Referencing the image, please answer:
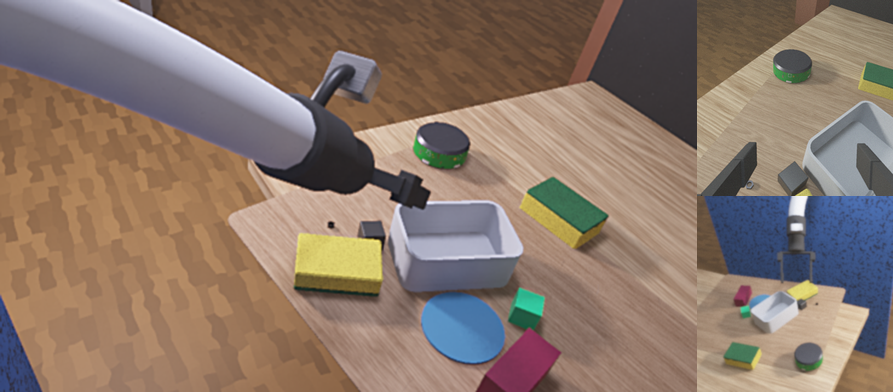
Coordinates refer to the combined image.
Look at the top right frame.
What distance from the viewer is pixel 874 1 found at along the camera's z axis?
63.2cm

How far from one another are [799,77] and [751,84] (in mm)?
102

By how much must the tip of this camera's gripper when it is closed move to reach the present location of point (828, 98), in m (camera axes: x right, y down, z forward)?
(0.059, -0.050, 0.198)

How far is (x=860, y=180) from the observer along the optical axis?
0.819 ft

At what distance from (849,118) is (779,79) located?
0.558ft

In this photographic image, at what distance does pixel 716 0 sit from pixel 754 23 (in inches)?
29.69

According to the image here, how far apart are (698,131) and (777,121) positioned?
0.410 ft

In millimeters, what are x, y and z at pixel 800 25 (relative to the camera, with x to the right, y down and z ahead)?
(68, -859, 2095)

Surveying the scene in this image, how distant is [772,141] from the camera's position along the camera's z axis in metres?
0.28

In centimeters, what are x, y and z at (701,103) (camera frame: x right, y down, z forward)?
(-16.7, 1.1, 32.7)

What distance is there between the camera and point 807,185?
24.4 centimetres

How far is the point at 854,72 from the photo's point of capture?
42.6 centimetres

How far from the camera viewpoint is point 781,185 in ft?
0.78

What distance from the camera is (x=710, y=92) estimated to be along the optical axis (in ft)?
1.14

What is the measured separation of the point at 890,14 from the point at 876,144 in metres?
0.55

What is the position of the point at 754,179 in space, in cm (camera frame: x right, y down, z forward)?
(-5.5, 11.2, 24.4)

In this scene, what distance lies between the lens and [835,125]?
0.26m

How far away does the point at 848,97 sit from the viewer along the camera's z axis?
1.196 feet

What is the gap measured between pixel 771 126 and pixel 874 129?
0.18m
